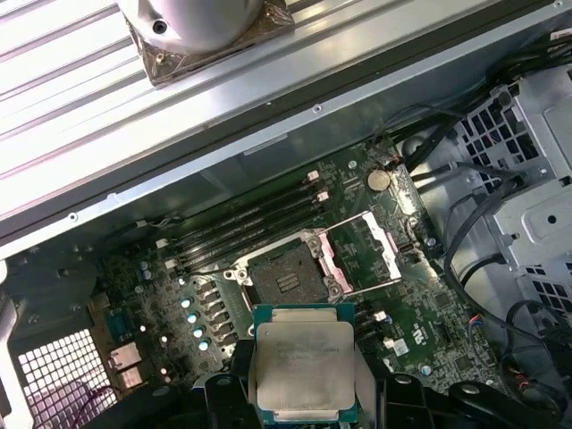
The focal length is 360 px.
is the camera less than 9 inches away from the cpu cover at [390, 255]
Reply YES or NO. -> NO.
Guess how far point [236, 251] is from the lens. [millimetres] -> 326 millimetres.
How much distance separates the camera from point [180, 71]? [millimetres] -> 357 millimetres.
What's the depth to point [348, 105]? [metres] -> 0.184 metres.
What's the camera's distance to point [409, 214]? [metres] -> 0.326 metres.
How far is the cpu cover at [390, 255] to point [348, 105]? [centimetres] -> 13.7 centimetres.
